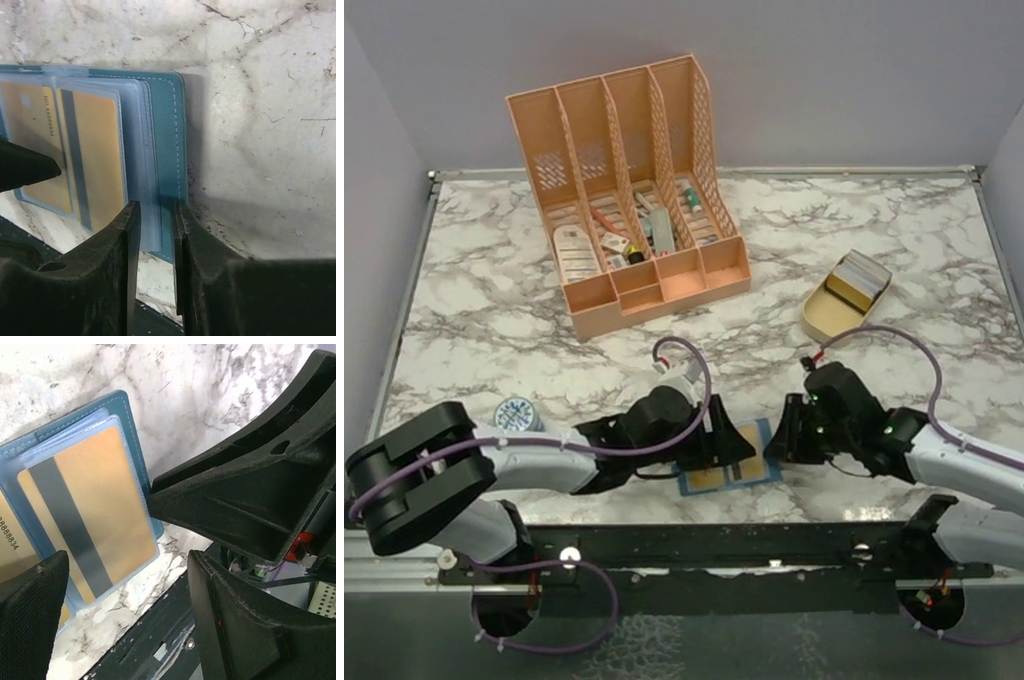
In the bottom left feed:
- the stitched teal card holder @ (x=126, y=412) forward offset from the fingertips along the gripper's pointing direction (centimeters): 7
